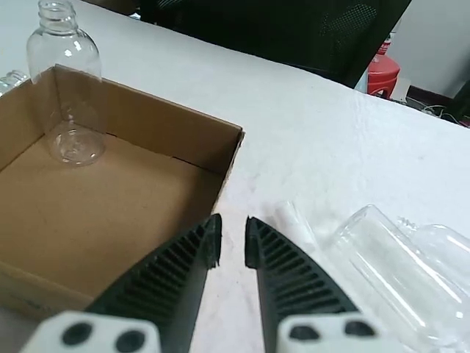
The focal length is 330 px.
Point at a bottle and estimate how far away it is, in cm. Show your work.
Pixel: (62, 51)
Edge pixels: (33, 87), (100, 76)
Size in the image = sqrt((100 - 33)^2 + (87 - 76)^2) = 68 px
True size ≈ 4.3 cm
Depth = focal length * true size / size in the image = 330 * 4.3 / 68 = 20.9 cm
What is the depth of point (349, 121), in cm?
39.0
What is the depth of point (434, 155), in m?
0.381
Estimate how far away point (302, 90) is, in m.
0.415
